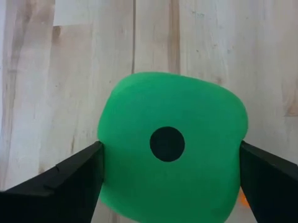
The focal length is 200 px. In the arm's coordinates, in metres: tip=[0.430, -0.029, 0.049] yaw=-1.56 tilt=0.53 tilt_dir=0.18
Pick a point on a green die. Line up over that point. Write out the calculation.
Green die: pixel (173, 145)
Spot straight below the gripper: (171, 148)
Error right in the picture ≈ 0.001 m
Error up in the picture ≈ 0.001 m
Picture right, in the arm's axes = (cos(yaw), sin(yaw)) = (cos(-1.56), sin(-1.56)) = (0.011, -1.000)
Picture up, in the arm's axes = (-sin(yaw), cos(yaw)) = (1.000, 0.011)
Move = error right × picture right + error up × picture up = 0.001 × (0.011, -1.000) + 0.001 × (1.000, 0.011) = (0.001, -0.001) m
Target = tip + move = (0.430, -0.029) + (0.001, -0.001) = (0.431, -0.030) m
Length of the move = √(0.001² + (-0.001)²) = 0.001 m
Already lined up (within 0.02 m)? 0.001 < 0.02, so yes
